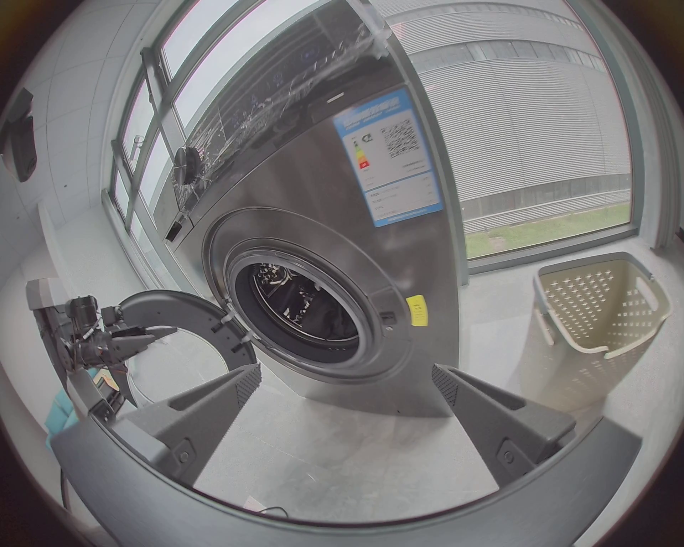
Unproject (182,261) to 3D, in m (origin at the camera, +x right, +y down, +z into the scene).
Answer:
(-0.402, -0.029, 0.375)

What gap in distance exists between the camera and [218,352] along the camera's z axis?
395 mm

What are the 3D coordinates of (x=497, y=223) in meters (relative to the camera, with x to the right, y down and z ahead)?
(0.765, -0.245, 0.732)

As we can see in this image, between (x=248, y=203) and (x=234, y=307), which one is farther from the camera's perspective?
(x=234, y=307)

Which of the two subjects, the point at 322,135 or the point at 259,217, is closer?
the point at 322,135

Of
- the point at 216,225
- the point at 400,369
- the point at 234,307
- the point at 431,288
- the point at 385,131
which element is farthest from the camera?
the point at 234,307

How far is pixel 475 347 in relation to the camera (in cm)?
56.5

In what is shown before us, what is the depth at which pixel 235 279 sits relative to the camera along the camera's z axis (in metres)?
0.333

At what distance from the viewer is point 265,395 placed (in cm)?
75.3

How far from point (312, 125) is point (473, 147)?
82.9cm

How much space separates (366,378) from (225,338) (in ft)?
1.152

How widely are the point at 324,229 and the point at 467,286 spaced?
0.921 metres

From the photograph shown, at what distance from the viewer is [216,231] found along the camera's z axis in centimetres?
26.5

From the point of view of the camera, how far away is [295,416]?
0.614 m

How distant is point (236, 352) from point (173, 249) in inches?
12.16

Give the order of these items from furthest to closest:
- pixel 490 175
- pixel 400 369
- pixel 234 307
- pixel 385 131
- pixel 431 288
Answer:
pixel 490 175 → pixel 234 307 → pixel 400 369 → pixel 431 288 → pixel 385 131

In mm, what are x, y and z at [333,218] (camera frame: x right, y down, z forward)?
(-10, -57, 186)

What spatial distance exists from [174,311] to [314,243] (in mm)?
389

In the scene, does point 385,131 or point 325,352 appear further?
point 325,352

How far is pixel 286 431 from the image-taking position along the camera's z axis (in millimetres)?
566

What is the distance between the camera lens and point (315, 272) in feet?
0.811

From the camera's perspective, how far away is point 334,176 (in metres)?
0.159

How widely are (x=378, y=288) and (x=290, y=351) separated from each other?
342 mm
